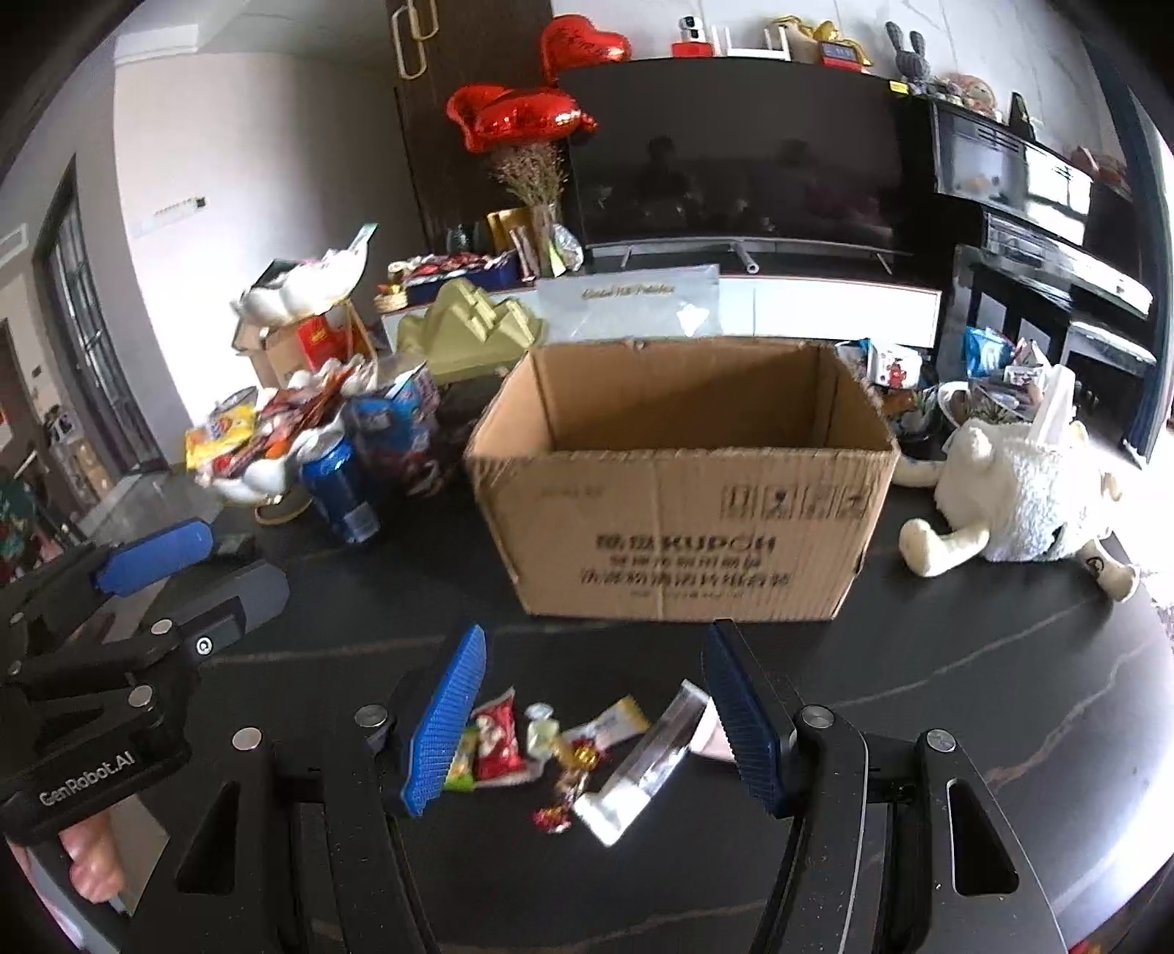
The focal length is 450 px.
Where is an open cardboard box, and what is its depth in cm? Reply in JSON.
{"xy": [682, 514], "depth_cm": 23.7}
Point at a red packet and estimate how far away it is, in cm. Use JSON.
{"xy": [499, 742], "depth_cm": 24.3}
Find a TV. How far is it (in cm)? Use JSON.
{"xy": [734, 162], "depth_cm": 115.8}
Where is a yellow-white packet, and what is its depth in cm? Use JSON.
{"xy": [613, 723], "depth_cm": 25.4}
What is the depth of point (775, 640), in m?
0.289
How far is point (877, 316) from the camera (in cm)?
114.9
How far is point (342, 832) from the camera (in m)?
0.046
